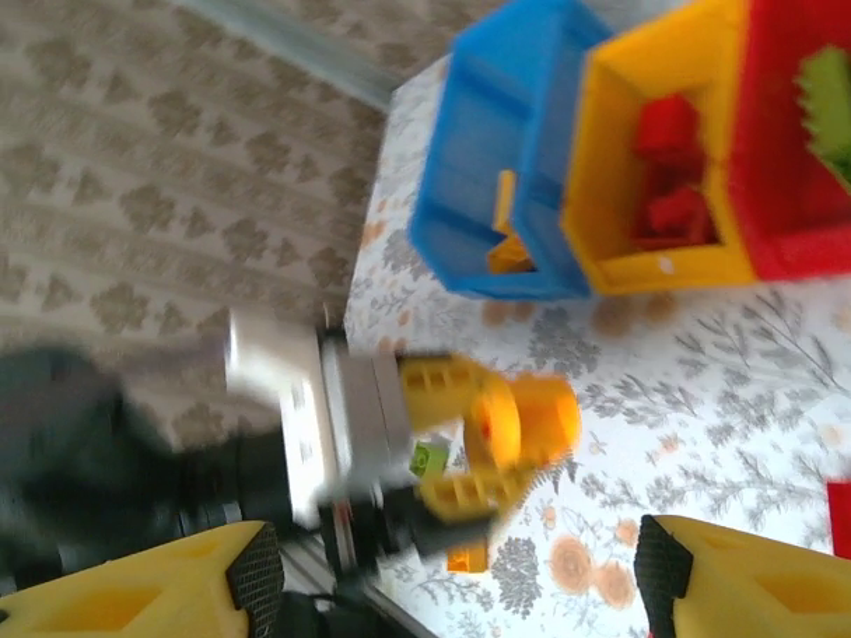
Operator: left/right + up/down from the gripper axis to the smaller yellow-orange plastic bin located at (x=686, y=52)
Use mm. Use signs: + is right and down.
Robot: 166, -91
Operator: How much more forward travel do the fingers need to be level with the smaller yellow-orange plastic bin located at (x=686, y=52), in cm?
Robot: 35.6
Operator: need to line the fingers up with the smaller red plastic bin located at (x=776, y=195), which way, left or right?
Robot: right
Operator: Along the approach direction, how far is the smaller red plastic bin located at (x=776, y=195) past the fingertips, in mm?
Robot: 240
